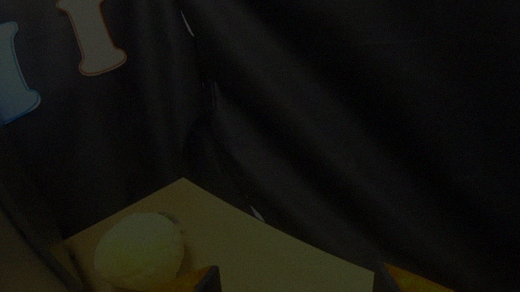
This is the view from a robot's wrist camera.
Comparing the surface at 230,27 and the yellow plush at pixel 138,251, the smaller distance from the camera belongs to the yellow plush at pixel 138,251.
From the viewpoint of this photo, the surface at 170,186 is eighty-five centimetres away.
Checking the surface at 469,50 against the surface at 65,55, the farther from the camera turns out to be the surface at 65,55.
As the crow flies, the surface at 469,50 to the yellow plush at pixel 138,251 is seventy-three centimetres.
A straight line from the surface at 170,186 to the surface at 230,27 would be fifty-four centimetres long.
